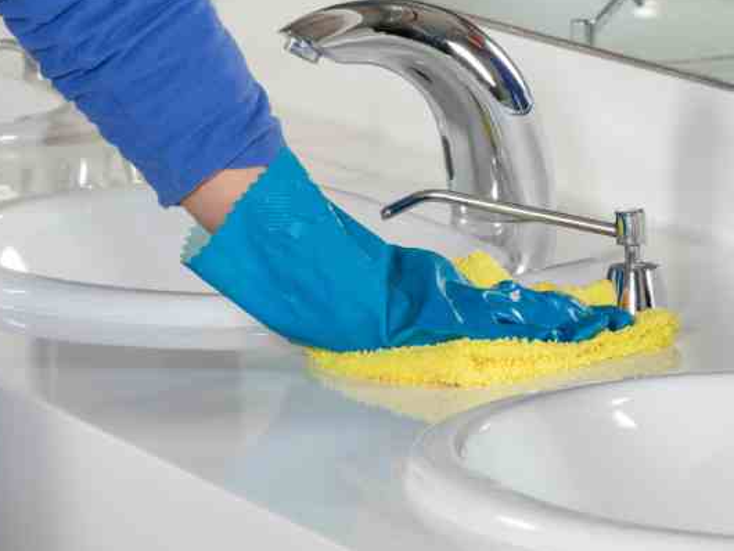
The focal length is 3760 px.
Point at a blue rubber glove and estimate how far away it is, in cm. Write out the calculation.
Pixel: (367, 278)
Endpoints: (211, 238), (626, 326)
Size in the image = √((626 - 211)² + (326 - 238)²) = 424 px
Actual size ≈ 31.7 cm
Depth = focal length × actual size / size in the image = 3760 × 31.7 / 424 = 281.1 cm
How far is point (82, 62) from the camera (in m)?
2.750
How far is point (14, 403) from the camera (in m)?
2.811
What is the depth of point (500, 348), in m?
2.793
